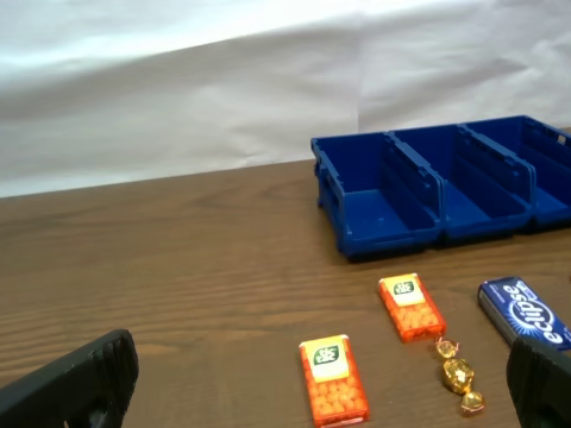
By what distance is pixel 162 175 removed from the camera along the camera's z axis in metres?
0.616

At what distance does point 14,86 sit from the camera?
0.535 metres

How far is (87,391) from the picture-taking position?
0.086 metres

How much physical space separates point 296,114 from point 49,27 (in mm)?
335

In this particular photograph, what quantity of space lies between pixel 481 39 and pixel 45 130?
2.118 feet

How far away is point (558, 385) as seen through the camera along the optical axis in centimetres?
6.8

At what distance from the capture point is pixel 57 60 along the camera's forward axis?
52.4cm

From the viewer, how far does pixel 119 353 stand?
0.097 metres

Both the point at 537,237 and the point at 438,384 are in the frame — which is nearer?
the point at 438,384

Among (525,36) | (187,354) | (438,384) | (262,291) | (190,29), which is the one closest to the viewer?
(438,384)

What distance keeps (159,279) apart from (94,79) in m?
0.313

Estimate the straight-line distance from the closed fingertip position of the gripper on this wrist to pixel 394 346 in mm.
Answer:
228

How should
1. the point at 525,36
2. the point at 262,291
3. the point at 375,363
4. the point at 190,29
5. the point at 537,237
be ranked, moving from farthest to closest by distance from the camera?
the point at 525,36 > the point at 190,29 > the point at 537,237 > the point at 262,291 > the point at 375,363

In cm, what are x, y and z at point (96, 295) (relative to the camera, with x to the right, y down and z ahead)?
(-18.3, 8.0, 39.0)

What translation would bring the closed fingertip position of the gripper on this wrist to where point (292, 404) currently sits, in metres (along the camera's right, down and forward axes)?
(-0.003, 0.097, 0.171)

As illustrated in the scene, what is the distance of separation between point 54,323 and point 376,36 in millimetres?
516

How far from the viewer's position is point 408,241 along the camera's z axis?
14.80 inches

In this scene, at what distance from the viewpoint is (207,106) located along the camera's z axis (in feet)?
1.861

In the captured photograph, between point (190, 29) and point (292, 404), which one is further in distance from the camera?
point (190, 29)

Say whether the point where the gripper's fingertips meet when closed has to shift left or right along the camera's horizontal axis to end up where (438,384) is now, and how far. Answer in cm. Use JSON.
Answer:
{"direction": "right", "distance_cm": 10.2}

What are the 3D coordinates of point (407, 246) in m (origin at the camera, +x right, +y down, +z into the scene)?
(0.125, 0.033, 0.386)

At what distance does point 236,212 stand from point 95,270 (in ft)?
0.565

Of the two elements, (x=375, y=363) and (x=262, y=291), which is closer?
(x=375, y=363)

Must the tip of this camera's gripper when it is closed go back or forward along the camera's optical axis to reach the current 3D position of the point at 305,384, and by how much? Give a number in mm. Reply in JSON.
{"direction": "forward", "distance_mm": 184}

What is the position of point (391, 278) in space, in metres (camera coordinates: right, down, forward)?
(0.098, 0.059, 0.346)

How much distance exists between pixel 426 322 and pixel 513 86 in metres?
0.494

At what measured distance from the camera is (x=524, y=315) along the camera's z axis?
0.279m
